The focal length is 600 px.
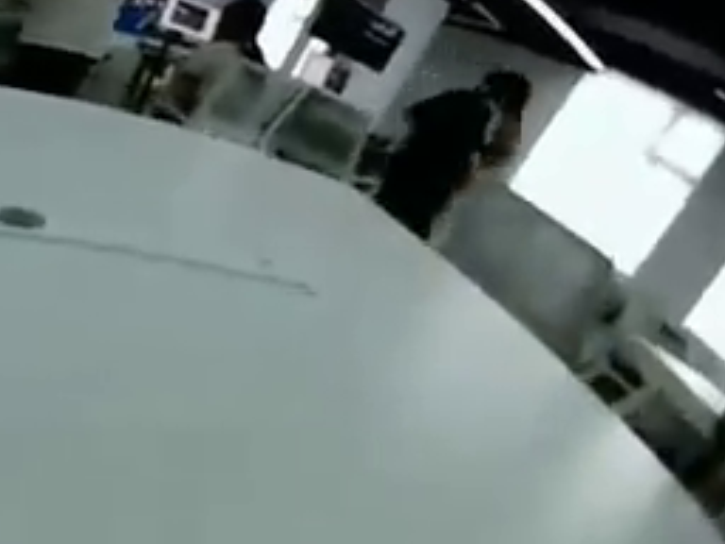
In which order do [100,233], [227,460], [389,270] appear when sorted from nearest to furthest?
[227,460] → [100,233] → [389,270]

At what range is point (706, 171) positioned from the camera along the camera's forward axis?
4157 millimetres

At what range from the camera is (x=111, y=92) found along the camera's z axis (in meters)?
2.821

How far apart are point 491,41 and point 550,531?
627.3cm

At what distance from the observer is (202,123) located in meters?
2.440

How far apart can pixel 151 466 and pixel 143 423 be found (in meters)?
0.026

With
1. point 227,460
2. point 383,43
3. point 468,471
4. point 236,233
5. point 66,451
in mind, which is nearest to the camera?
point 66,451

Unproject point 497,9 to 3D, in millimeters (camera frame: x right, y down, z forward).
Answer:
(1272, -2651, 5367)

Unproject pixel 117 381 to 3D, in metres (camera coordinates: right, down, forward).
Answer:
(-0.111, 0.045, 0.254)

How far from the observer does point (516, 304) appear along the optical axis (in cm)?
138.0

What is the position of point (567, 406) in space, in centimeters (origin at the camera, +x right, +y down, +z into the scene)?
(22.4, 13.5, 61.4)

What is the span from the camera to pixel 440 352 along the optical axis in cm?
52.7

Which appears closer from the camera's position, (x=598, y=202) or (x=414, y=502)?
(x=414, y=502)

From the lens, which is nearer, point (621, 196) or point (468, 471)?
point (468, 471)

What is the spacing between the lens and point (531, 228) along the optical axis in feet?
4.657

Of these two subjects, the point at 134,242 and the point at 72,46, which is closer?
the point at 134,242

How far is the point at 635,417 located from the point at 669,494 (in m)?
1.516

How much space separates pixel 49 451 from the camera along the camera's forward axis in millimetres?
194

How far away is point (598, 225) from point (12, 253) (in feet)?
16.004

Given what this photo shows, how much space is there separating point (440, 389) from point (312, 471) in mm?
197

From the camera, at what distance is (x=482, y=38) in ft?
19.611

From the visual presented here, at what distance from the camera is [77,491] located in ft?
0.604

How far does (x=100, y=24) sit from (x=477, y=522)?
251.5 cm
